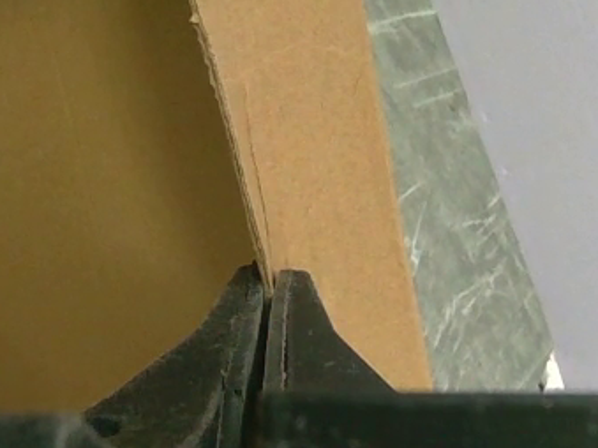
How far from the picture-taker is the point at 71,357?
0.257m

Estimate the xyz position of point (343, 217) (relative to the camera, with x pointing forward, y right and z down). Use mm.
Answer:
(161, 9, -1)

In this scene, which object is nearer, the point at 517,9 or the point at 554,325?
the point at 517,9

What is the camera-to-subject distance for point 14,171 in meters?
0.249

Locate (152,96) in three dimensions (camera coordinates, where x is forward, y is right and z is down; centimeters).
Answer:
(21.6, -4.1, -3.6)

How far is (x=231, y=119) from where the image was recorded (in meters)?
0.136

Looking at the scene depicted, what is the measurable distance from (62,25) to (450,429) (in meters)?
0.218

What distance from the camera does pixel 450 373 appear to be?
548 mm

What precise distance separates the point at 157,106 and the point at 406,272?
87 millimetres

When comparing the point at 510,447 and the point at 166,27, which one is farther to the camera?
the point at 166,27

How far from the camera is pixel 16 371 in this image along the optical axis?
0.887ft

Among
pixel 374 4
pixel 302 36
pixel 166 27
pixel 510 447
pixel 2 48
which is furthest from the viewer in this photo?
pixel 374 4

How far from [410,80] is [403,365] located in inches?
15.02

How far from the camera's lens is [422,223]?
1.733ft

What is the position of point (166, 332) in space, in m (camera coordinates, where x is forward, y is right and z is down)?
(0.232, -0.040, 0.032)

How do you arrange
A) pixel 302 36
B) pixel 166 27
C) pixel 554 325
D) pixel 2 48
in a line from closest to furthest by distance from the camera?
pixel 302 36, pixel 166 27, pixel 2 48, pixel 554 325

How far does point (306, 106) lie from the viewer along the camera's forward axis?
15.3 cm

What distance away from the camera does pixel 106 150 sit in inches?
9.02

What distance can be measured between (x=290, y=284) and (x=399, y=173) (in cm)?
39.0

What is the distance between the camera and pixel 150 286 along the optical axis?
0.761 ft

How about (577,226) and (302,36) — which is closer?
(302,36)

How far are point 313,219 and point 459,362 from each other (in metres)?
0.432

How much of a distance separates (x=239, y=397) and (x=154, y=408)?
0.011 m
